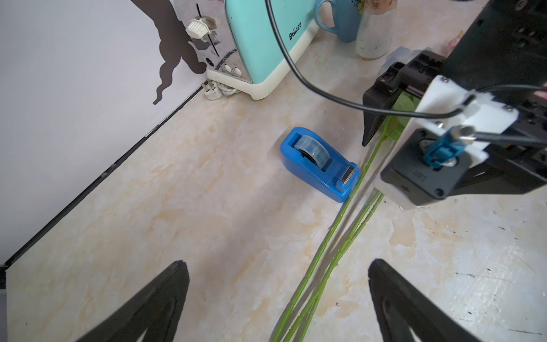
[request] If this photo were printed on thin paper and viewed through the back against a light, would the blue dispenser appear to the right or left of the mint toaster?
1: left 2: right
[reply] 1
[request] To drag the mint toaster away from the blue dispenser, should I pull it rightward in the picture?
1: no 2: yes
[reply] 1
